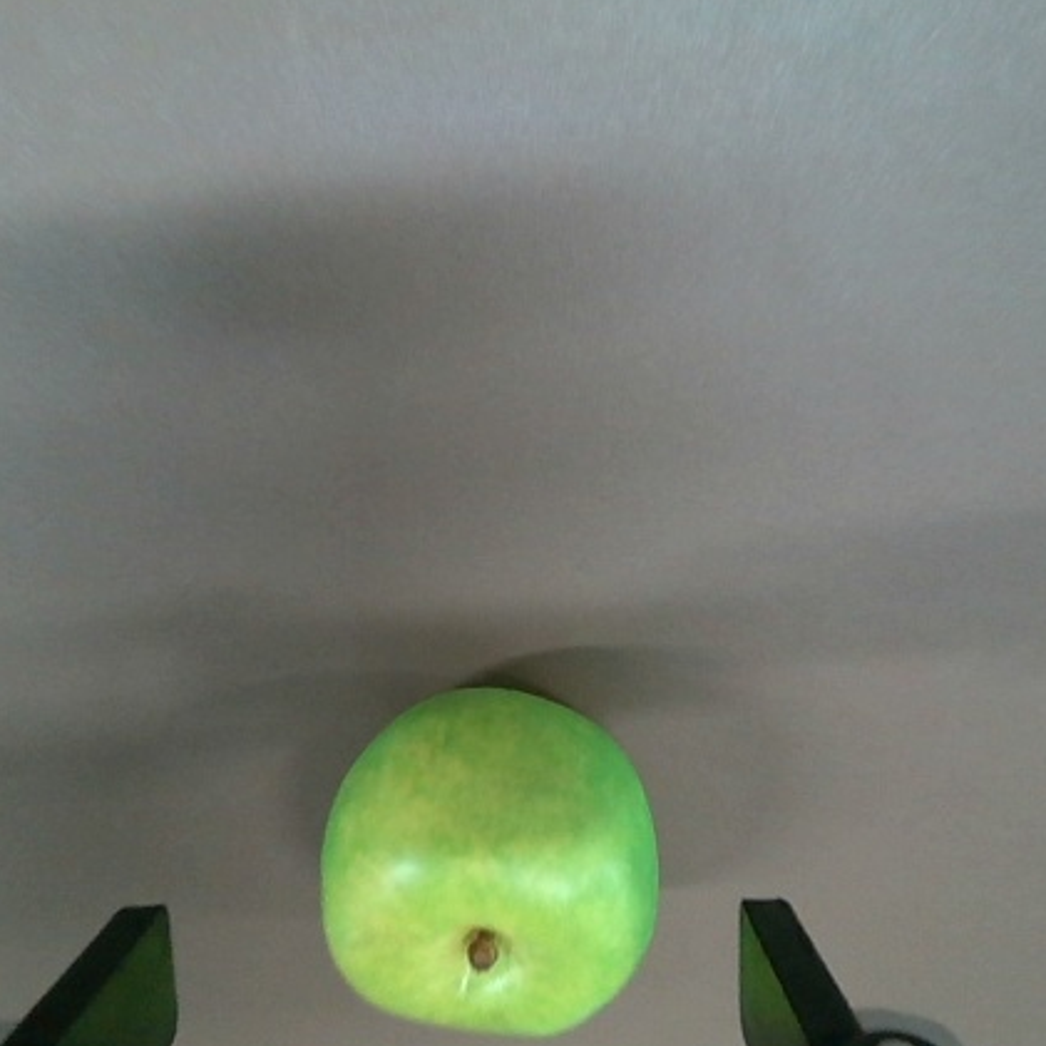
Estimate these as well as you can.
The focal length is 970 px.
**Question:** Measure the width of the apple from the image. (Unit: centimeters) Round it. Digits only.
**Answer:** 8

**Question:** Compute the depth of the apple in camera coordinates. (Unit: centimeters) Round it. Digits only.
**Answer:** 20

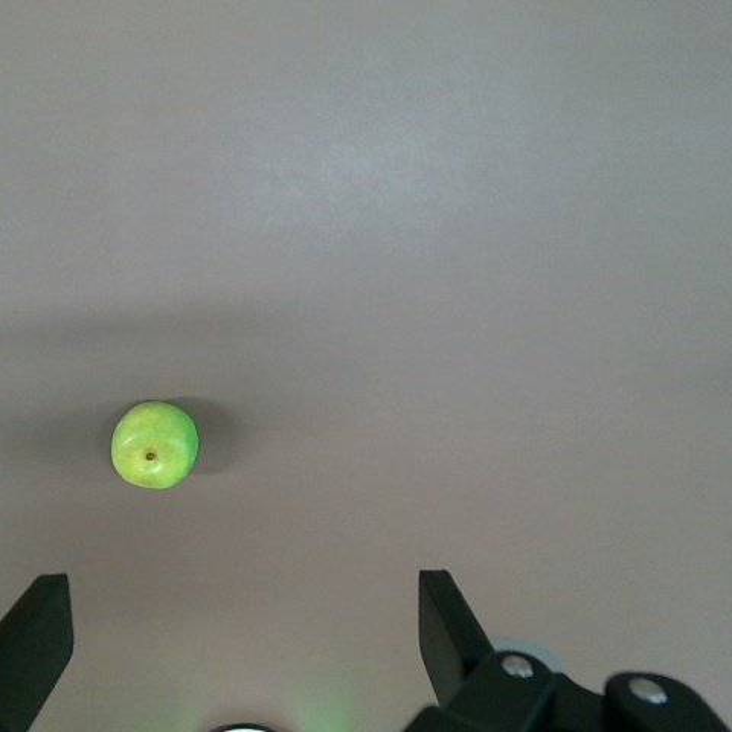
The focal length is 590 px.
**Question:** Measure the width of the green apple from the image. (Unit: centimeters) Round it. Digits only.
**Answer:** 8

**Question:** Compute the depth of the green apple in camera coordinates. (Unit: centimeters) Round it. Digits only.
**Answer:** 54

